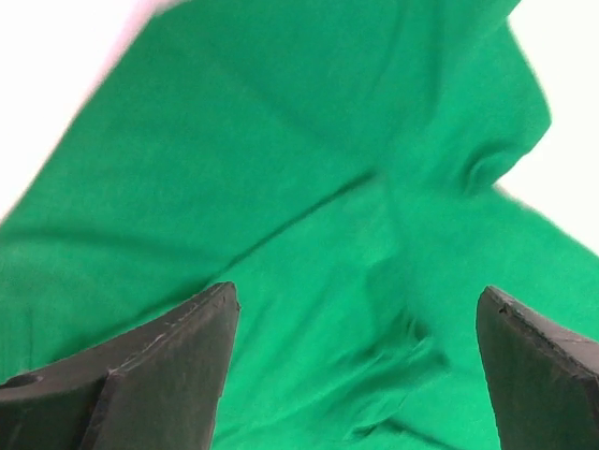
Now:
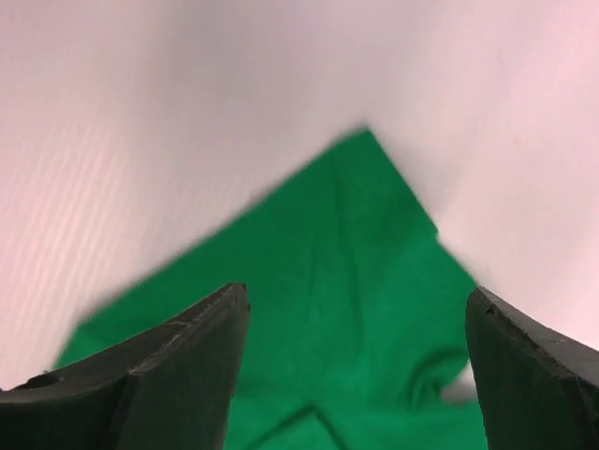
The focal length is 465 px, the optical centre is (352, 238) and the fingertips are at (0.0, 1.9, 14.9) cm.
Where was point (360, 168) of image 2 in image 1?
out of view
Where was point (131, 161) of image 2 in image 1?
out of view
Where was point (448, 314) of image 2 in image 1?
[506, 103]
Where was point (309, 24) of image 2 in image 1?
out of view
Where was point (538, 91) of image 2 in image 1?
out of view
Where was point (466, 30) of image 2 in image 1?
out of view
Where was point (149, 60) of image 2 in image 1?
out of view
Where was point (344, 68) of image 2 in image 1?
out of view
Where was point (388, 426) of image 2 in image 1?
[441, 211]
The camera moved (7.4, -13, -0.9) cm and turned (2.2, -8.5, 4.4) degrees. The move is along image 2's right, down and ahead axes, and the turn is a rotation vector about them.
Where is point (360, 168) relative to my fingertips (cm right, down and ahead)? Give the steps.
Same point in image 1: out of view, so can't triangulate
Depth ≈ 24.6 cm
Right of the camera = (x − centre x) × depth ÷ focal length = (360 − 352) × 24.6 ÷ 465 = 0.4 cm
Down from the camera = (y − centre y) × depth ÷ focal length = (168 − 238) × 24.6 ÷ 465 = -3.7 cm
Offset = (right, down, depth) − fingertips = (0.4, -3.7, 24.6) − (0.0, 1.9, 14.9) = (0.4, -5.6, 9.7) cm
Between the fingers? no
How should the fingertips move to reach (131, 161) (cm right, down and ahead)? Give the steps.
Same point in image 1: out of view, so can't triangulate
Depth ≈ 21.7 cm
Right of the camera = (x − centre x) × depth ÷ focal length = (131 − 352) × 21.7 ÷ 465 = -10.3 cm
Down from the camera = (y − centre y) × depth ÷ focal length = (161 − 238) × 21.7 ÷ 465 = -3.6 cm
Offset = (right, down, depth) − fingertips = (-10.3, -3.6, 21.7) − (0.0, 1.9, 14.9) = (-10.3, -5.5, 6.8) cm
Between the fingers? no
